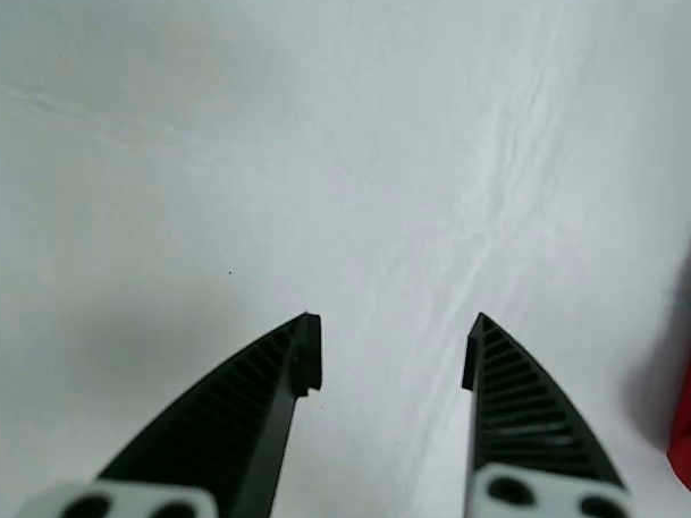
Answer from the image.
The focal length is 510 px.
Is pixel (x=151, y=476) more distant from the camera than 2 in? Yes
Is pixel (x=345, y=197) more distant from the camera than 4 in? Yes
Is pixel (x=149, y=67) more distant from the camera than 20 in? No
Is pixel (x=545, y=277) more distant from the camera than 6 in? Yes
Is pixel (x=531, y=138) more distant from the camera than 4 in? Yes
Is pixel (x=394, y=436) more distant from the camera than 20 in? No
